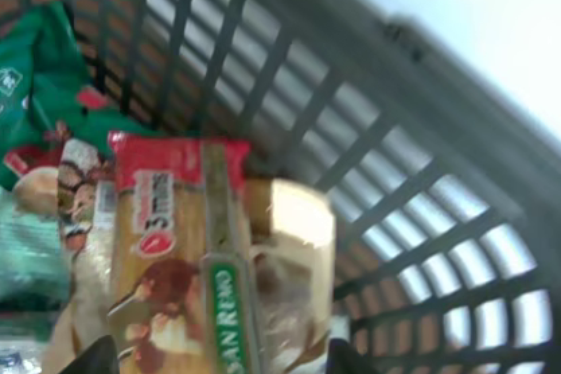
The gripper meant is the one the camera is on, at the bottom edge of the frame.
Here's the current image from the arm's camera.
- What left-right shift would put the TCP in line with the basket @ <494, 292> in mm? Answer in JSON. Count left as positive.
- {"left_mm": -143}
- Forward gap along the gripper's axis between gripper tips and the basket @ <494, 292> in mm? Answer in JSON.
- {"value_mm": 117}
